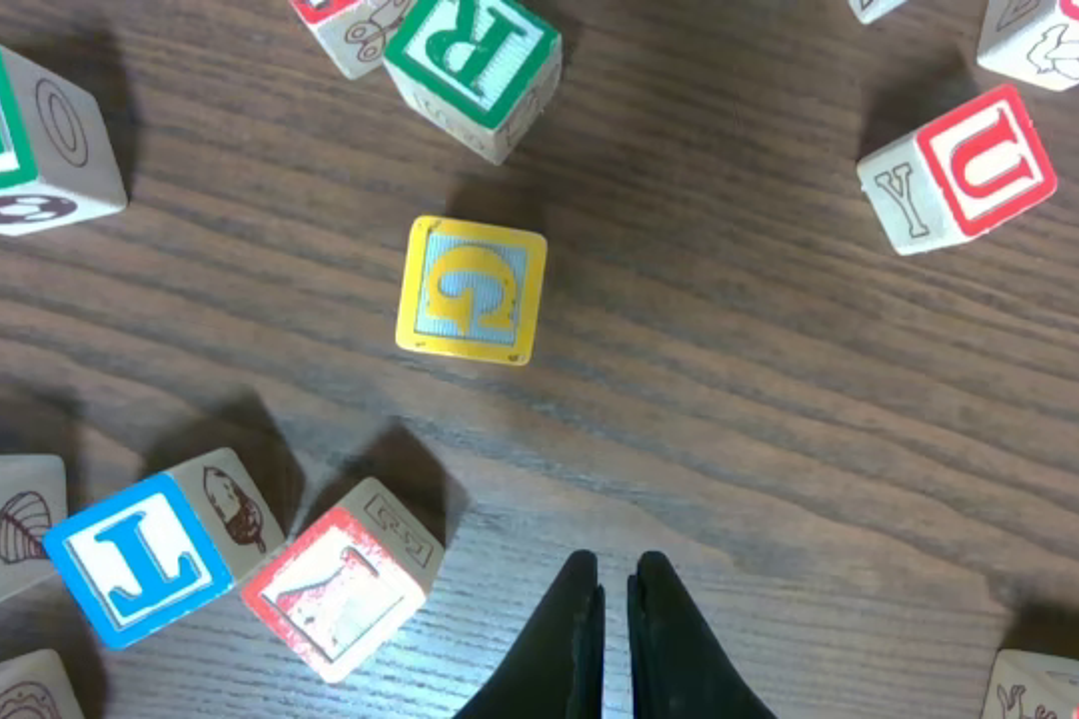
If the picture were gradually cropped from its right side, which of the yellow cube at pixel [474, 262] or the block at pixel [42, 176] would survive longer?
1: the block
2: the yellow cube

1

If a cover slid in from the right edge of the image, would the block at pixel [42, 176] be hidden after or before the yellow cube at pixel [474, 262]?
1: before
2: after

2

